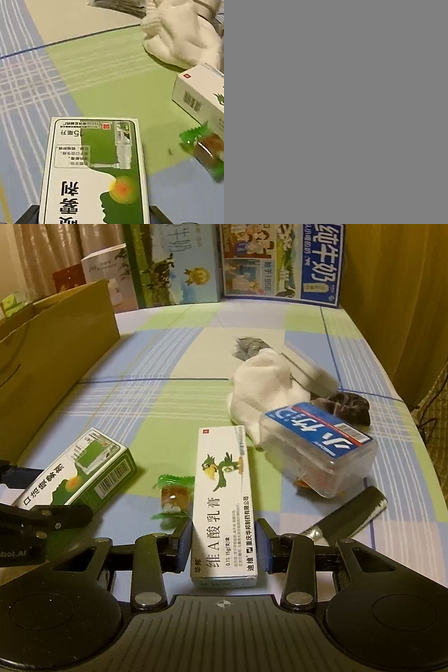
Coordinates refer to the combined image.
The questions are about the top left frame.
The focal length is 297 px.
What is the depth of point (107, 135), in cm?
17.2
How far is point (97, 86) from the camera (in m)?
0.253
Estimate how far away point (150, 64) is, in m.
0.274
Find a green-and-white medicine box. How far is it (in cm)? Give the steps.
Position in the image: (99, 190)
Edges: (40, 206), (148, 206)
Size in pixels = 148 − 40 = 108 px
True size ≈ 5.3 cm
Distance = focal length × true size ÷ size in pixels = 297 × 5.3 ÷ 108 = 14.6 cm
